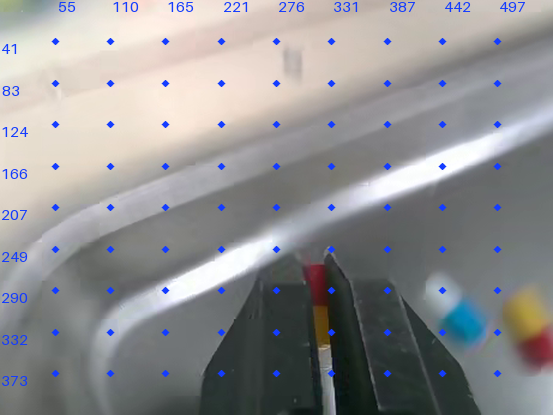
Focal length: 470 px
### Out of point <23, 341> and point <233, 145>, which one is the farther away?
Point <233, 145>.

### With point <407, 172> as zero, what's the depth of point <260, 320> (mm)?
About -95 millimetres.

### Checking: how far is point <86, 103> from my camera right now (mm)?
About 173 millimetres.

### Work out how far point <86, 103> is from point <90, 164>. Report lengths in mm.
About 29 millimetres.

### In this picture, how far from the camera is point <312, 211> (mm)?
About 155 millimetres.

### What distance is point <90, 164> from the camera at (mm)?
About 157 millimetres.

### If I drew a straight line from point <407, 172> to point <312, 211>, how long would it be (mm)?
About 39 millimetres.

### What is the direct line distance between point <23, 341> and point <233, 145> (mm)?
About 80 millimetres.

